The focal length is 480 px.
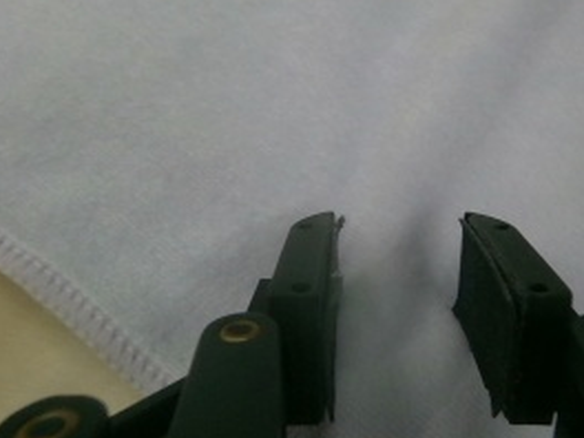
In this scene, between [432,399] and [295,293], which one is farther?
[432,399]

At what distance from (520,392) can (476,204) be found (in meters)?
0.08

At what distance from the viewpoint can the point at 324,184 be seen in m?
0.14

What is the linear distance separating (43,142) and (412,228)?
103 mm

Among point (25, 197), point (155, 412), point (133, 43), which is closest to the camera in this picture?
point (155, 412)

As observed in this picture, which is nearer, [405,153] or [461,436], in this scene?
[461,436]

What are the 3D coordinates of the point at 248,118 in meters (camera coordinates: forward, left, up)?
(0.144, 0.012, 0.029)

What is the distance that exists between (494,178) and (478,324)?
0.08 metres

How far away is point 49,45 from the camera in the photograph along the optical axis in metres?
0.15

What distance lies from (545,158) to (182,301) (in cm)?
12.8

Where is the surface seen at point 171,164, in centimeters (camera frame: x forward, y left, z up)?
(13.0, 3.1, 1.4)

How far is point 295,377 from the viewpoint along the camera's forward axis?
76 millimetres

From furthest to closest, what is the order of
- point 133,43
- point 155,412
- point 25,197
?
point 133,43 > point 25,197 > point 155,412

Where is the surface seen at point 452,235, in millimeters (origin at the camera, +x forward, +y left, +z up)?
(138, -48, -5)

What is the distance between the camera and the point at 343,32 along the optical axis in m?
0.17

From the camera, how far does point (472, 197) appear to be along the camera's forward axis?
14.7 centimetres

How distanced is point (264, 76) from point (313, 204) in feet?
0.16

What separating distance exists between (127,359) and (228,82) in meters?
0.09

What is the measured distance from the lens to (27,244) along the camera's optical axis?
0.362ft

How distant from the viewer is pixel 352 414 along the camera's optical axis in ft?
0.34

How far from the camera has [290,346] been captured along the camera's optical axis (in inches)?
2.96

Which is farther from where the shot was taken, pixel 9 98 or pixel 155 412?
pixel 9 98

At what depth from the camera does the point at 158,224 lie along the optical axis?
12.0cm
